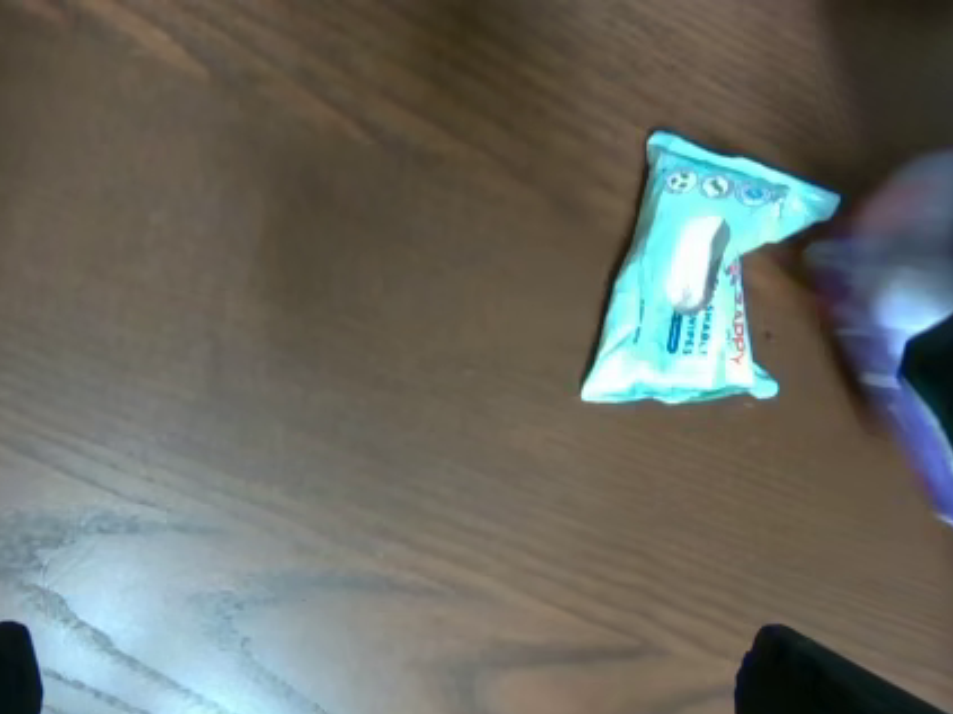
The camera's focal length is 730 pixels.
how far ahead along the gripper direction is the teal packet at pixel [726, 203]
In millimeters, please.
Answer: 283
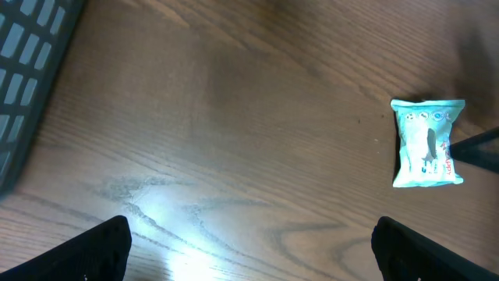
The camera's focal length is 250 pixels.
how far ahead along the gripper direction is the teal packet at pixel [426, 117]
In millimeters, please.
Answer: 265
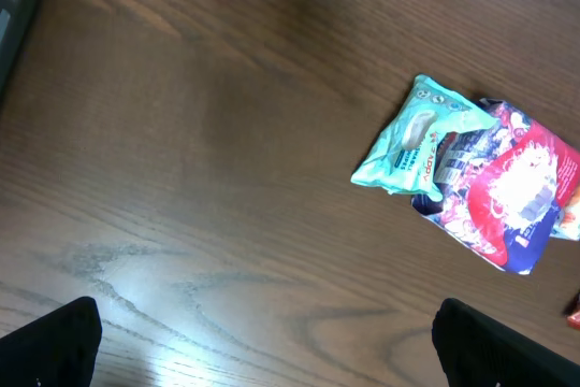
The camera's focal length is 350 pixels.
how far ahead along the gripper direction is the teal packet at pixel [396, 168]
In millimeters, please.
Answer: 223
